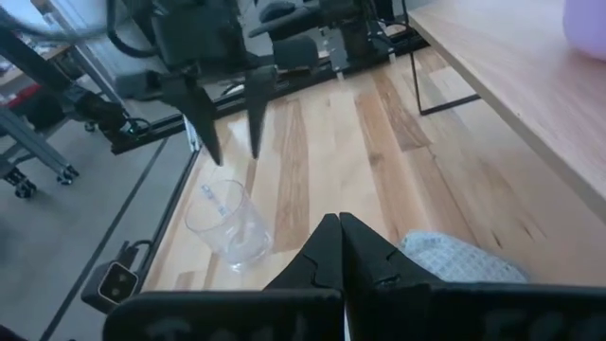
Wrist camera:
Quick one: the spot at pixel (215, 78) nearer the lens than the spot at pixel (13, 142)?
Yes.
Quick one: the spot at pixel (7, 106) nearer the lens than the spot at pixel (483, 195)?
No.
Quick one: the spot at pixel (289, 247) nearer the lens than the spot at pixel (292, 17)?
Yes.
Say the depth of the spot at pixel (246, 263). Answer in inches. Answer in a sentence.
I'd estimate 14.3 inches.
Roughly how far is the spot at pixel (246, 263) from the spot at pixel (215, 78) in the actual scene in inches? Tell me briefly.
Looks like 8.3 inches.
